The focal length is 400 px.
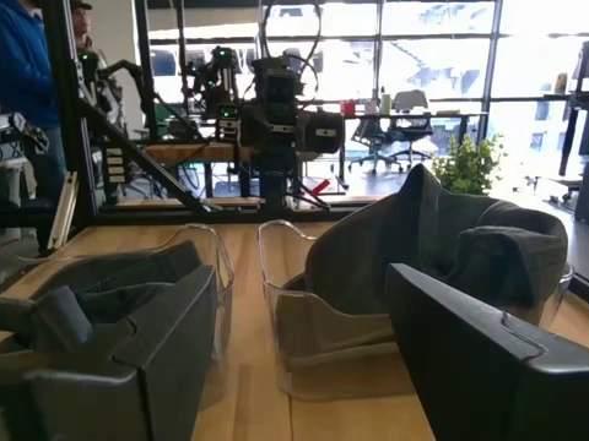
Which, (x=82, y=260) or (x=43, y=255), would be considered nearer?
(x=82, y=260)

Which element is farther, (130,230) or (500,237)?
(130,230)

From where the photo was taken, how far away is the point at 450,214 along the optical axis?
1.408 ft

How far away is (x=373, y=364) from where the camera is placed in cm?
34.3

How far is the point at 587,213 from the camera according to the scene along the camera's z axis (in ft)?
10.915

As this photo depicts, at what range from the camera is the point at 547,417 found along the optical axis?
57mm

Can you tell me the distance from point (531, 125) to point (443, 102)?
0.901 meters

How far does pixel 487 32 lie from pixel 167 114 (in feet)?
11.608

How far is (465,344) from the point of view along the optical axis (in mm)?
74

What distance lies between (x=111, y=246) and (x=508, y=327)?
668 mm

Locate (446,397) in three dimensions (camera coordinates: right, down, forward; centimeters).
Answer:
(3.0, 3.6, 8.1)

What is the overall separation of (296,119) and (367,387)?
38.6 cm

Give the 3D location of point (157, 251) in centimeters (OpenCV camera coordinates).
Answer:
(-13.3, 3.0, 38.3)

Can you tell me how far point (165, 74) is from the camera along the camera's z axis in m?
3.786

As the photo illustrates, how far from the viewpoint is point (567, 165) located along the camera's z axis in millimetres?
4049

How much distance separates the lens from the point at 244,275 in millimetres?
550

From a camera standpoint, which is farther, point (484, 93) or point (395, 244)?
point (484, 93)
